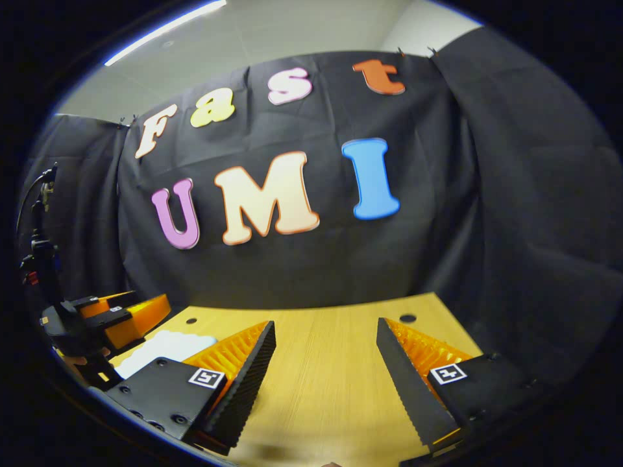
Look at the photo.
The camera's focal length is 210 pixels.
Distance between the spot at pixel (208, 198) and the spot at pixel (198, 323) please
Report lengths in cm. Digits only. 59.0
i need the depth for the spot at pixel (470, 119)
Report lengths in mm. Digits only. 526
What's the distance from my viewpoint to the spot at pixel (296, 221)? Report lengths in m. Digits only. 0.722
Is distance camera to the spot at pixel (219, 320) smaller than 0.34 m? no
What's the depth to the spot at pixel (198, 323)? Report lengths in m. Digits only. 0.708
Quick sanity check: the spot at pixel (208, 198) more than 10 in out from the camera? yes
